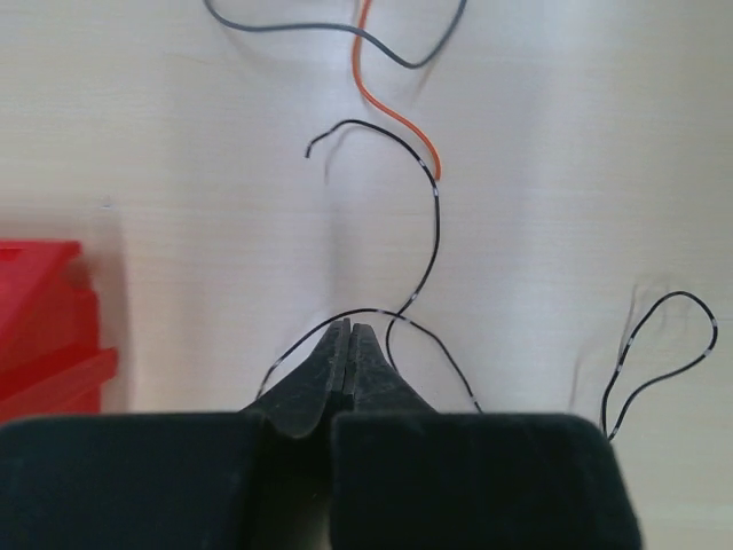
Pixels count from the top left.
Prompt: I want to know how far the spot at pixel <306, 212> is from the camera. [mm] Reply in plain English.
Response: Around 194 mm.

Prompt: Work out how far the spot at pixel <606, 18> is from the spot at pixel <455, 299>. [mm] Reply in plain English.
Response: I'd say 128 mm.

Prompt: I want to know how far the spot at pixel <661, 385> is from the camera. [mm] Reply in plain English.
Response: Somewhere near 198 mm.

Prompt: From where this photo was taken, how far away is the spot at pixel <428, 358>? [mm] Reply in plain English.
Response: The spot at pixel <428, 358> sits about 201 mm away.

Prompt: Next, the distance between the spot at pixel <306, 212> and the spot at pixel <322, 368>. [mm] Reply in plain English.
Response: Around 107 mm.

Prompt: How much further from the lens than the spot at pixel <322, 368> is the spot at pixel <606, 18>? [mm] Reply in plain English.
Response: 76 mm farther.

